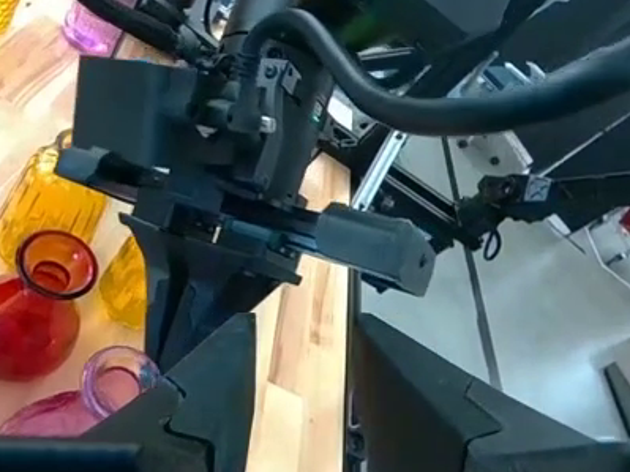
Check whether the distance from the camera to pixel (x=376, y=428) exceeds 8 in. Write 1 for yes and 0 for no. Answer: 0
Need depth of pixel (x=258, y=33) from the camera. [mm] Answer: It's about 208 mm away.
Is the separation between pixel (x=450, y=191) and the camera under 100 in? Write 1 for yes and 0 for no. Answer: 0
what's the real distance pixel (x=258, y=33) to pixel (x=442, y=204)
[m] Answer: About 0.776 m apart.
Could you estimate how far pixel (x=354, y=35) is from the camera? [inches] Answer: Estimated at 7.6 in.
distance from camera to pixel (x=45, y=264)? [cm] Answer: The camera is 26.8 cm from pixel (x=45, y=264).
